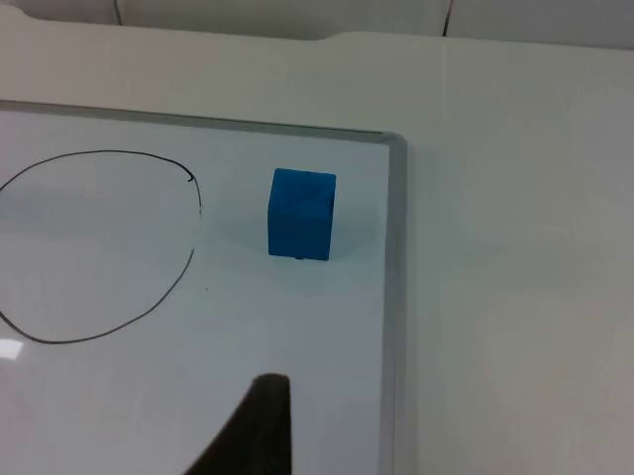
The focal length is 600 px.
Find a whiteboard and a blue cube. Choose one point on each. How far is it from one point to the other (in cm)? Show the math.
Whiteboard: at (394, 298), depth ≈ 45.9 cm
Blue cube: at (302, 214), depth ≈ 44.3 cm
Gap across the image ≈ 9.4 cm
Depth gap = 45.9 - 44.3 = 1.6 cm
Distance = √(gap across the image² + depth gap²) = √(9.4² + 1.6²) = 9.5 cm
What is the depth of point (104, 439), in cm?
38.1
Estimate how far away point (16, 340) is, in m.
0.43
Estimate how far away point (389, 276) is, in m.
0.47
